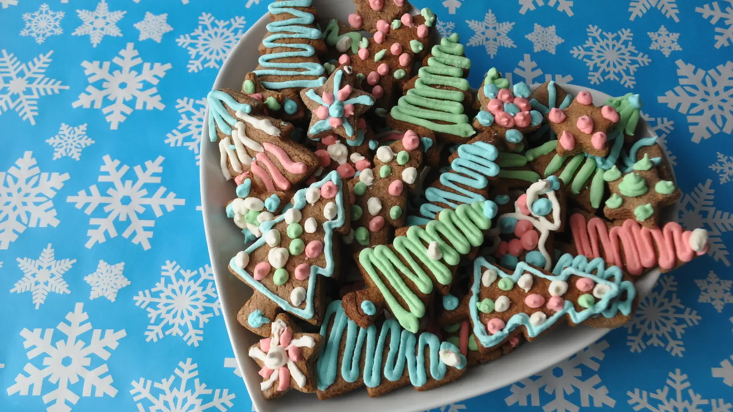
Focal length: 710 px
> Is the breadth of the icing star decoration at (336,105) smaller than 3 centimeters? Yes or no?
No
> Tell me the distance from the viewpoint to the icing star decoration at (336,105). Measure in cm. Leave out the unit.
39.8
